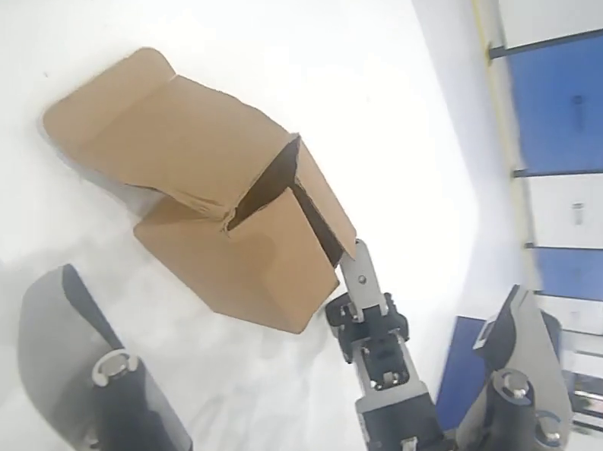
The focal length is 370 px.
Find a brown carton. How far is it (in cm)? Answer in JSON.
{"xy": [251, 225], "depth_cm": 16.6}
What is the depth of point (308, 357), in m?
0.35
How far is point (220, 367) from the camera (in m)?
0.27
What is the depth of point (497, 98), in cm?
310.1
